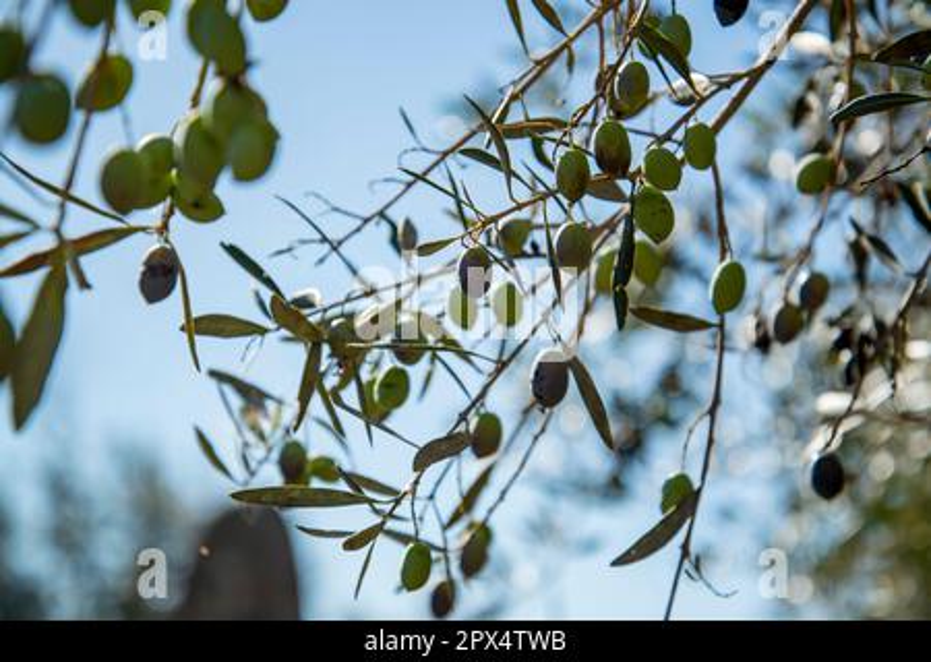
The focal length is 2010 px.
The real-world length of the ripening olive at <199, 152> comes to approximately 0.8 inches.
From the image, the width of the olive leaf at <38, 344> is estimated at 0.4 inches.
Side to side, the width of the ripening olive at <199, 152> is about 0.5 inches.
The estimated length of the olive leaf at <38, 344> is 2.0 inches.
